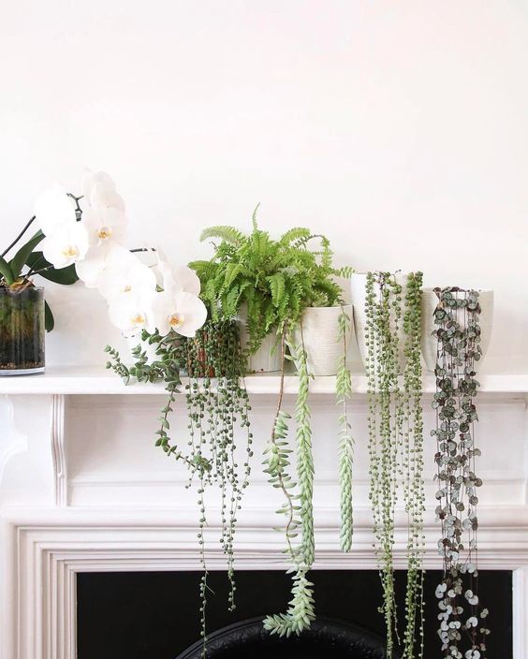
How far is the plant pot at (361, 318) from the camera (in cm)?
133.1
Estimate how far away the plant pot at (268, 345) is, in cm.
136.0
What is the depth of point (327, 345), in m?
1.32
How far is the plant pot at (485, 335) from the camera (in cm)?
132.7
